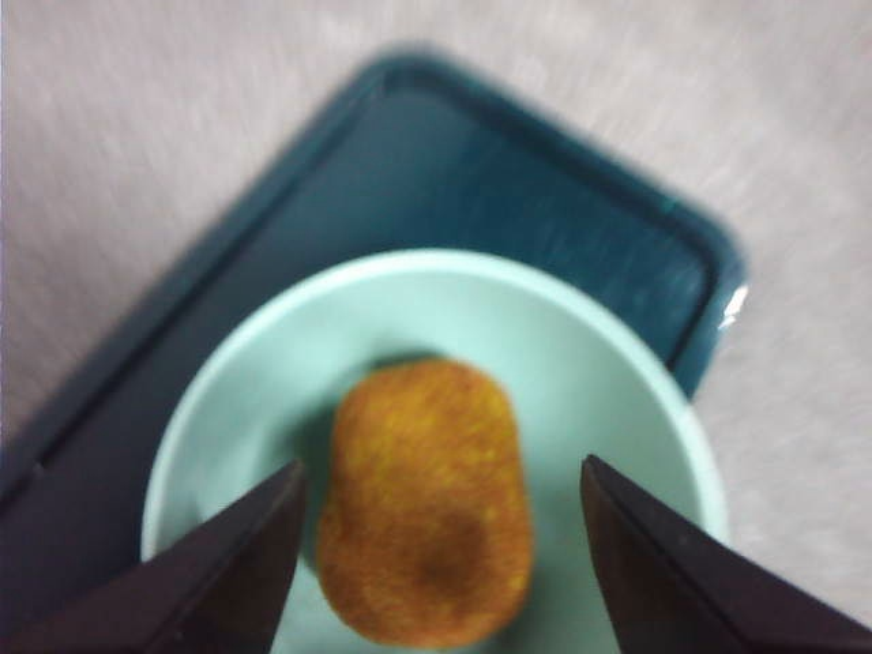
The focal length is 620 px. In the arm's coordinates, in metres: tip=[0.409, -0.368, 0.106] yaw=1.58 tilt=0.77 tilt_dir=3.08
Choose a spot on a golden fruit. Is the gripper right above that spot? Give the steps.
Golden fruit: pixel (425, 518)
Where the gripper would land: (444, 495)
Gap right in the image ≈ -0.005 m
Gap up in the image ≈ -0.005 m
Image right, in the arm's axes = (cos(yaw), sin(yaw)) = (cos(1.58), sin(1.58)) = (-0.009, 1.000)
Image up, in the arm's axes = (-sin(yaw), cos(yaw)) = (-1.000, -0.009)
Move = gap right * image right + gap up * image up = -0.005 * (-0.009, 1.000) + (-0.005) * (-1.000, -0.009) = (0.005, -0.005) m
Target = tip + move = (0.409, -0.368) + (0.005, -0.005) = (0.414, -0.373) m
Distance to move = sqrt(0.005^2 + (-0.005)^2) = 0.007 m
Lined up (within 0.02 m)? 0.007 < 0.02, so yes
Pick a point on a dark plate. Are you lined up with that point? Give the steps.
Dark plate: pixel (518, 191)
Where the gripper would land: (444, 495)
Gap right in the image ≈ 0.030 m
Gap up in the image ≈ 0.118 m
Image right, in the arm's axes = (cos(yaw), sin(yaw)) = (cos(1.58), sin(1.58)) = (-0.009, 1.000)
Image up, in the arm's axes = (-sin(yaw), cos(yaw)) = (-1.000, -0.009)
Move = gap right * image right + gap up * image up = 0.030 * (-0.009, 1.000) + 0.118 * (-1.000, -0.009) = (-0.118, 0.029) m
Target = tip + move = (0.409, -0.368) + (-0.118, 0.029) = (0.291, -0.339) m
Distance to move = sqrt((-0.118)^2 + 0.029^2) = 0.122 m
Lined up (within 0.02 m)? 0.122 >= 0.02, so no
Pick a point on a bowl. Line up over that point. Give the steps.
Bowl: pixel (627, 395)
Where the gripper would land: (444, 495)
Gap right in the image ≈ 0.045 m
Gap up in the image ≈ 0.024 m
Image right, in the arm's axes = (cos(yaw), sin(yaw)) = (cos(1.58), sin(1.58)) = (-0.009, 1.000)
Image up, in the arm's axes = (-sin(yaw), cos(yaw)) = (-1.000, -0.009)
Move = gap right * image right + gap up * image up = 0.045 * (-0.009, 1.000) + 0.024 * (-1.000, -0.009) = (-0.024, 0.045) m
Target = tip + move = (0.409, -0.368) + (-0.024, 0.045) = (0.385, -0.323) m
Distance to move = sqrt((-0.024)^2 + 0.045^2) = 0.051 m
Lined up before the move (within 0.02 m)? 0.051 >= 0.02, so no
